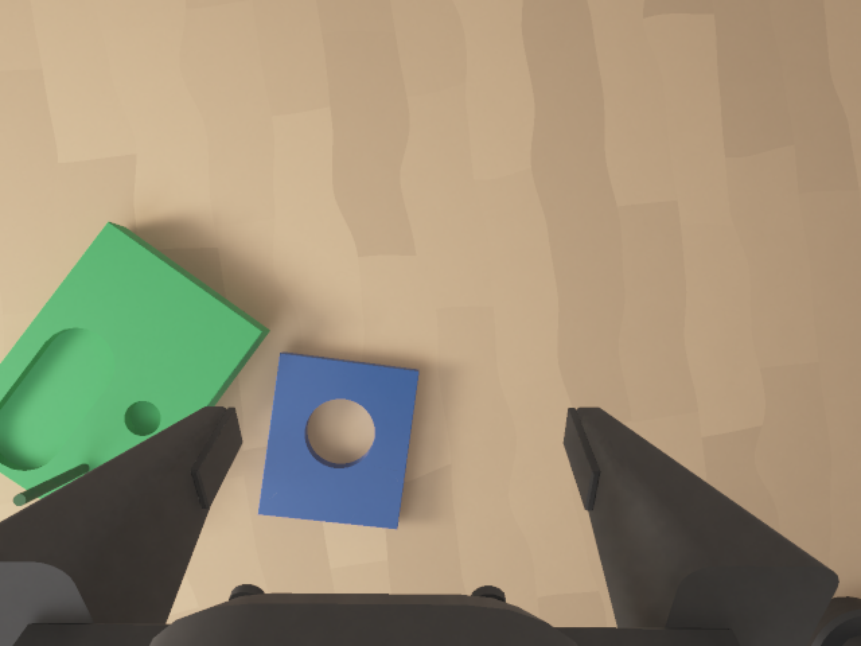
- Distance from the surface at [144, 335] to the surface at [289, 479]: 14 centimeters
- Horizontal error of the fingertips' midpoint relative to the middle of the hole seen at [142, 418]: 17 centimeters
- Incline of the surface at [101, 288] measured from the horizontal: 0 degrees
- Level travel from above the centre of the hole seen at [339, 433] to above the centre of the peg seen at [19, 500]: 17 centimeters
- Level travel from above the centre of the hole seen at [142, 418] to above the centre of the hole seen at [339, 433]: 13 centimeters
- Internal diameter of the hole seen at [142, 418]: 2 centimeters
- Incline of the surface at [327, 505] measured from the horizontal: 0 degrees
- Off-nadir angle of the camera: 4 degrees
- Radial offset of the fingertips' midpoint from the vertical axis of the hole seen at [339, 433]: 7 centimeters
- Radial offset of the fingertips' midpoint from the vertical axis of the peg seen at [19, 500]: 22 centimeters
